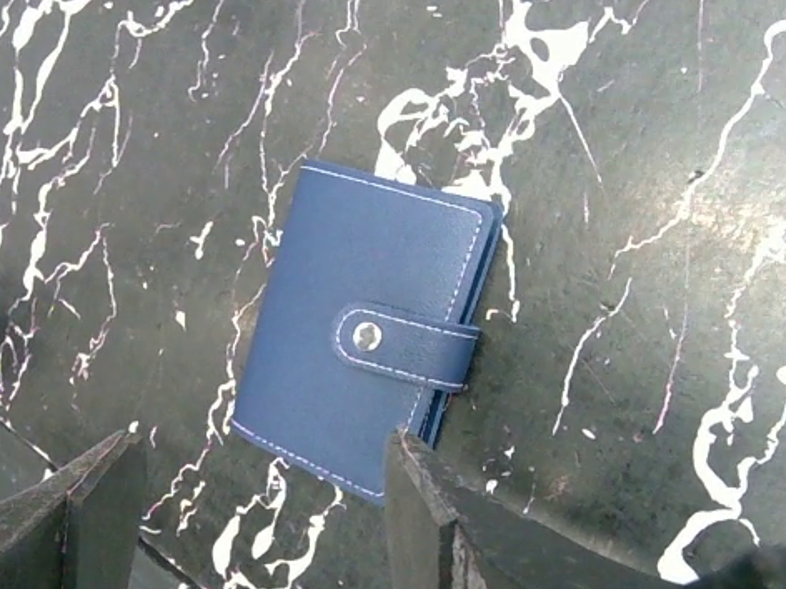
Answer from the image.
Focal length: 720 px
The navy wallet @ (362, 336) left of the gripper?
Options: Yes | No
No
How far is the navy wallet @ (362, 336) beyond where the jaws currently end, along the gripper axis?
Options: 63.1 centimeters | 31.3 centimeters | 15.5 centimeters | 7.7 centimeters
7.7 centimeters
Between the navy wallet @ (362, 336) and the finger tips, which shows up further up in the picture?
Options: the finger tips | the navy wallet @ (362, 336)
the navy wallet @ (362, 336)
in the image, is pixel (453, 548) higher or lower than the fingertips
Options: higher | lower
lower
